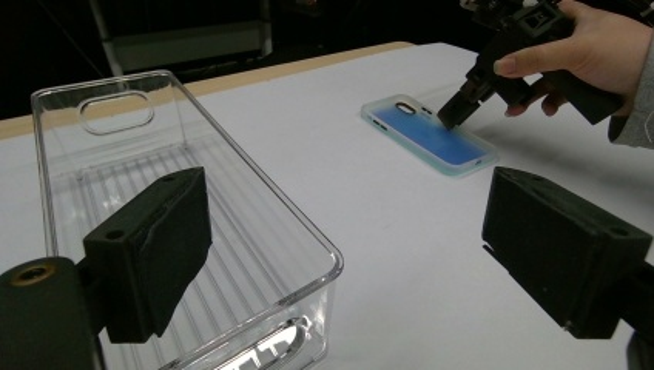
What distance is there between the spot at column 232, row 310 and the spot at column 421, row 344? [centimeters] That's roughly 11.1 centimeters.
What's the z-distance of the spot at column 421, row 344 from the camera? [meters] Estimated at 0.188 meters.
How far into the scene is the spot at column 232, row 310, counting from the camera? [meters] Looks like 0.197 meters.
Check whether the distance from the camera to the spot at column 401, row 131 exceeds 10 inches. Yes
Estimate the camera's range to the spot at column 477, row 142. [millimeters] It's about 362 millimeters away.
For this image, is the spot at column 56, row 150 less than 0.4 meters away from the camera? Yes
